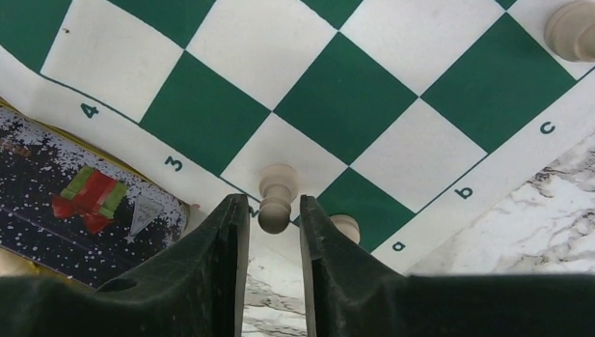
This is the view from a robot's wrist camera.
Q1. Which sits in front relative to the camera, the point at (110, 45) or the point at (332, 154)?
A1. point at (110, 45)

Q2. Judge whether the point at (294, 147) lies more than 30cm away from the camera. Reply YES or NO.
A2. NO

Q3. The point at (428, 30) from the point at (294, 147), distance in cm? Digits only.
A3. 6.2

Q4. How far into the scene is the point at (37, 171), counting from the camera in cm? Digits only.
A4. 14.1

